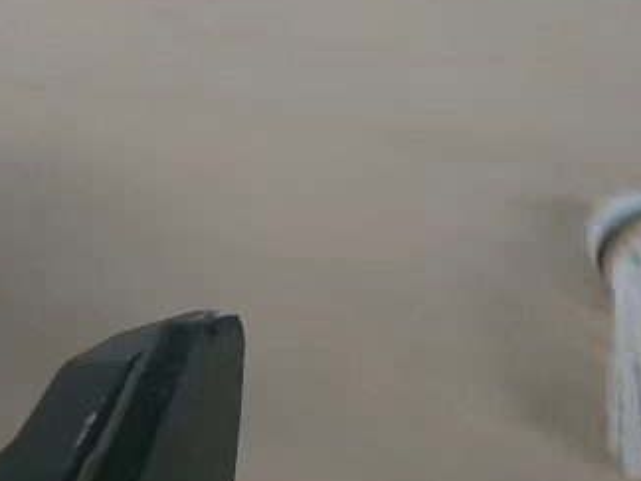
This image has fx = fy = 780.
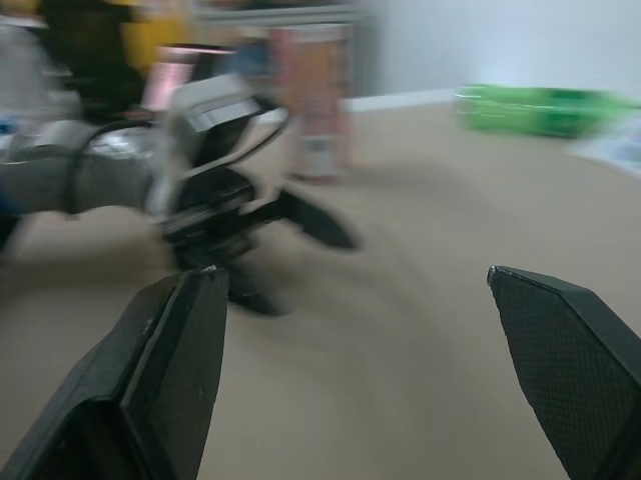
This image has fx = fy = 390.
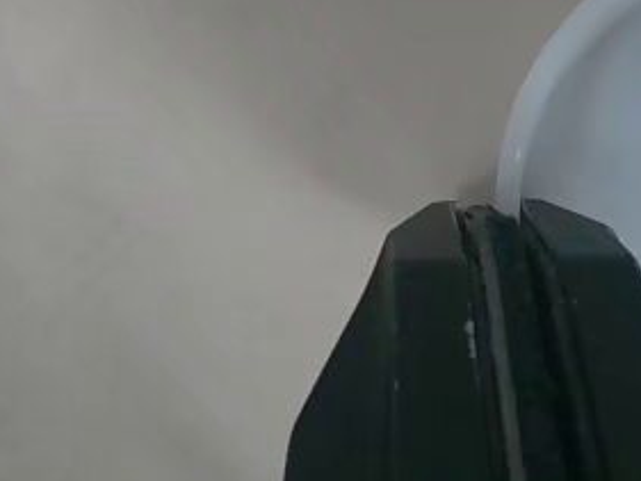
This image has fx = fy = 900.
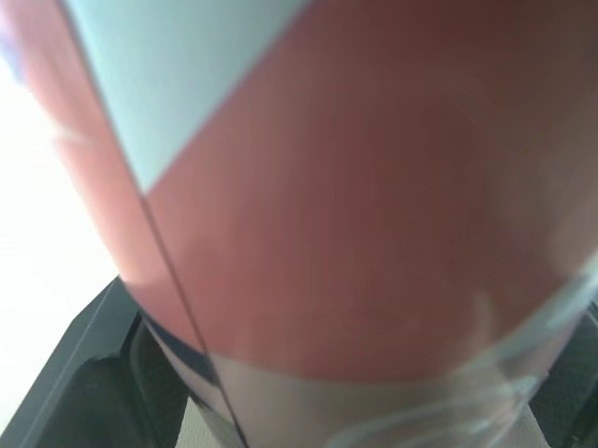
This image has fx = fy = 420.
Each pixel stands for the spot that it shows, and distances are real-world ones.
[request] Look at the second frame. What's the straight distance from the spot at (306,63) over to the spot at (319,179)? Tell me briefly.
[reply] About 116 mm.
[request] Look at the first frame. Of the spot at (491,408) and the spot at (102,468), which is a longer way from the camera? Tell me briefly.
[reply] My answer is the spot at (491,408).
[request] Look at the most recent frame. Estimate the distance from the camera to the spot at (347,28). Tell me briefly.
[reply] Around 38 mm.
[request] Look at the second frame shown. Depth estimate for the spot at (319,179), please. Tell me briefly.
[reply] Roughly 424 mm.
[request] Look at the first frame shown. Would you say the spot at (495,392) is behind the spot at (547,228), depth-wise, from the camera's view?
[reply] No.
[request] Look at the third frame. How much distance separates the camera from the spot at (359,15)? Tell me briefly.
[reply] It's roughly 97 mm from the lens.
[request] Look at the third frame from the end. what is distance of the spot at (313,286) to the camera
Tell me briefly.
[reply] Estimated at 270 mm.
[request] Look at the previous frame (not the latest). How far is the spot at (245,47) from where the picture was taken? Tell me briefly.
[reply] Maybe 102 mm.
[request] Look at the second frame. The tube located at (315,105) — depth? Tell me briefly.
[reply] Approximately 384 mm.
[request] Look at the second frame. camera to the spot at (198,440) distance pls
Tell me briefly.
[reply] It's about 72 mm away.
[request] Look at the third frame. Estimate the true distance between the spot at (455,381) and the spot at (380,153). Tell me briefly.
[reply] The distance is about 40 mm.
